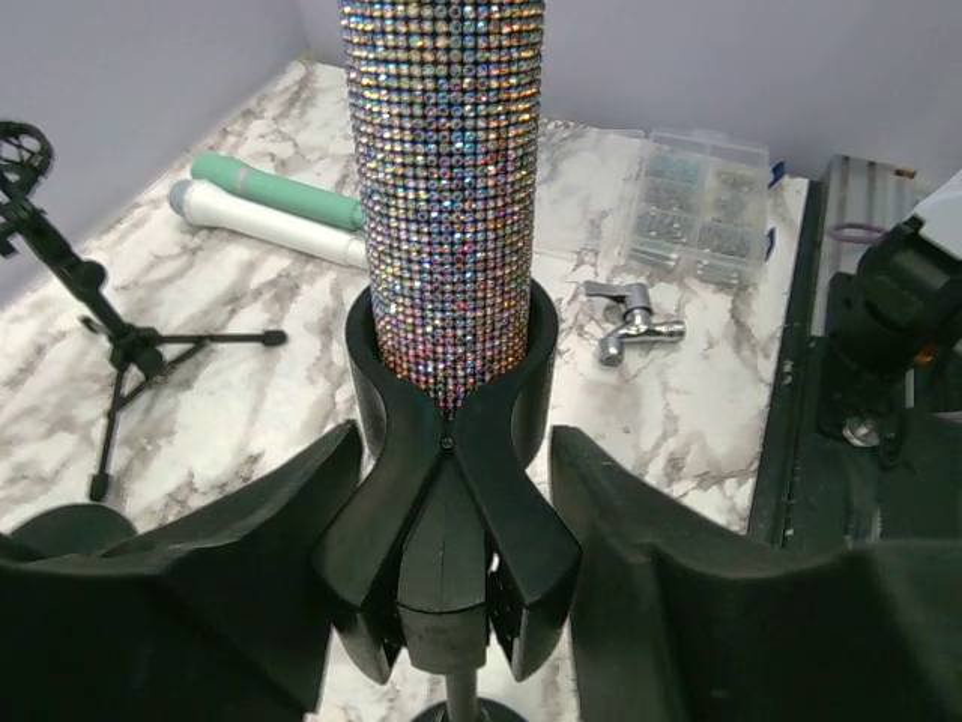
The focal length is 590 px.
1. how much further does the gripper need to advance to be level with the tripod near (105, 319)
Approximately 0.232 meters.
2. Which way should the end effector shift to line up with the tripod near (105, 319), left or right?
The answer is left.
